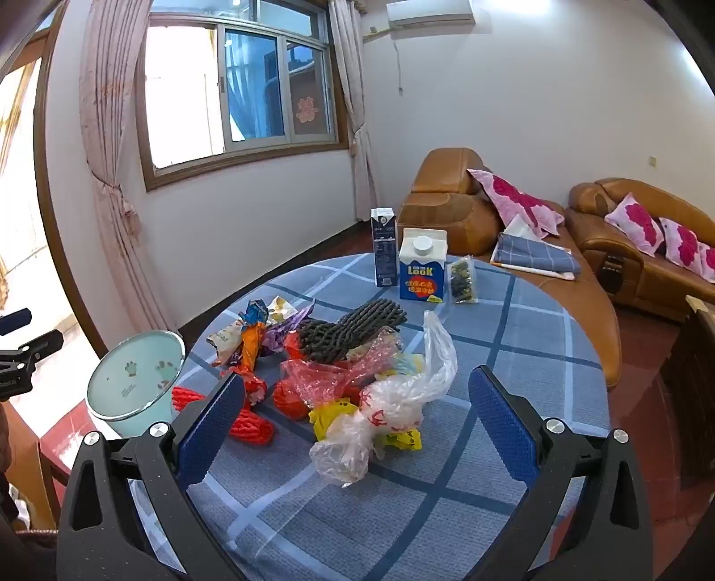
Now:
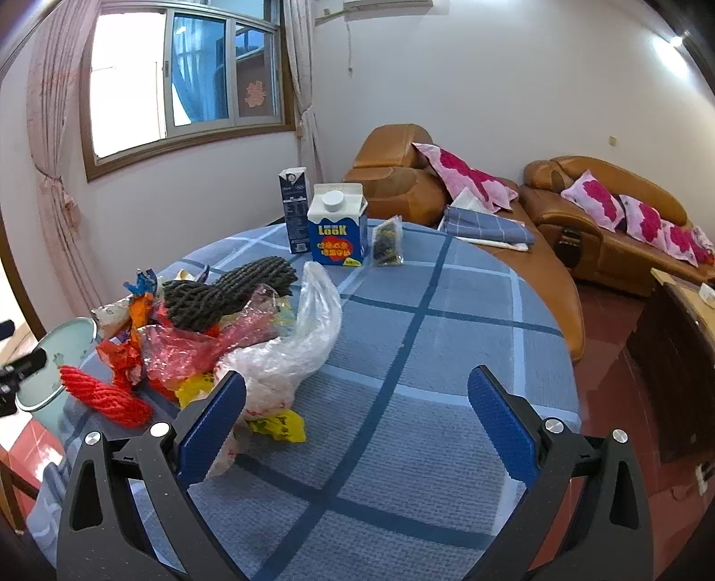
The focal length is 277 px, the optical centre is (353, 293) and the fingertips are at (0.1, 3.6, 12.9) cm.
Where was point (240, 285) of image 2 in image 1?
[365, 325]
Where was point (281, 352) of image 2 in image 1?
[423, 385]
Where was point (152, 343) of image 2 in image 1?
[296, 375]
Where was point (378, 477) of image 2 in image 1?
[474, 473]
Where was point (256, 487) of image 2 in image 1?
[384, 485]
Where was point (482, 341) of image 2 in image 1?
[542, 372]
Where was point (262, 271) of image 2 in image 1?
[380, 313]
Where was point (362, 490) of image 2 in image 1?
[464, 482]
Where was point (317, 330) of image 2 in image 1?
[442, 367]
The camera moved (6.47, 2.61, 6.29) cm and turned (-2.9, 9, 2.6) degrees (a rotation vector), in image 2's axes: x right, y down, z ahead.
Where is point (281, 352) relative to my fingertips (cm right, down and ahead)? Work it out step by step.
Same point in image 1: (423, 385)
Lens distortion: too large to triangulate
Depth by eye ≈ 15.2 cm
Right of the camera ≈ -4.1 cm
Down from the camera ≈ 3.4 cm
Offset = (right, down, depth) - fingertips = (-4.1, 3.4, 15.2) - (0.1, 3.6, 12.9) = (-4.2, -0.2, 2.3) cm
If I closed now, would that point be between the fingertips? no
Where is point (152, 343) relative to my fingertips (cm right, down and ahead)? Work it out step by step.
Same point in image 1: (296, 375)
Lens distortion: too large to triangulate
Depth by eye ≈ 16.0 cm
Right of the camera ≈ -14.7 cm
Down from the camera ≈ 3.7 cm
Offset = (right, down, depth) - fingertips = (-14.7, 3.7, 16.0) - (0.1, 3.6, 12.9) = (-14.8, 0.1, 3.1) cm
If I closed now, would that point be between the fingertips? no
